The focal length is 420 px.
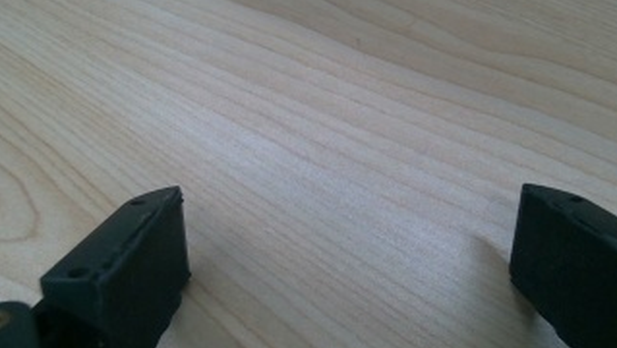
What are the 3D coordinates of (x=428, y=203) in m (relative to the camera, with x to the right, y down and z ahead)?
(0.032, 0.008, 0.110)

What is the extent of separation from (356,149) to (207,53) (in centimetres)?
6.0

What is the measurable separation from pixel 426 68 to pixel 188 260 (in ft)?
0.302

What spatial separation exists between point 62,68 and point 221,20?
5.3cm

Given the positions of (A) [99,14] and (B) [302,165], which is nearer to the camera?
(B) [302,165]

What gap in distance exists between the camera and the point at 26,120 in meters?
0.124

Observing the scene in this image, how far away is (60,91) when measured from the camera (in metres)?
0.130

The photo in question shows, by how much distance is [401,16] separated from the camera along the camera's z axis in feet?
0.479

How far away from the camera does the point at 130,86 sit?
131 mm

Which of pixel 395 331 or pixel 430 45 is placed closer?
pixel 395 331

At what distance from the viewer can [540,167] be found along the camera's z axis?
4.55 inches

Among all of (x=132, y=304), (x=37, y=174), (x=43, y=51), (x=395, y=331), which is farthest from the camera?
(x=43, y=51)

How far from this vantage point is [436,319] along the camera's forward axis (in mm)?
96

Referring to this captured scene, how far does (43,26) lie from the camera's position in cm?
14.4

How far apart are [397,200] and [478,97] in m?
0.045

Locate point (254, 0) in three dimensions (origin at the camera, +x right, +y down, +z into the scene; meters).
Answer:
(-0.019, -0.062, 0.151)

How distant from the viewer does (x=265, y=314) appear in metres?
0.097

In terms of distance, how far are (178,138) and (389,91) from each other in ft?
0.212

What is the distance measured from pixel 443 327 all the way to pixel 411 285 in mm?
12

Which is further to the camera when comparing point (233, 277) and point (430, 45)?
point (430, 45)

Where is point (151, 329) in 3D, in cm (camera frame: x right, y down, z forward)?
(-2.6, 2.6, 7.1)

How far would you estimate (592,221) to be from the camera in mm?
68

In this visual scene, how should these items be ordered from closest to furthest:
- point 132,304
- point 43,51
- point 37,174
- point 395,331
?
point 132,304 < point 395,331 < point 37,174 < point 43,51
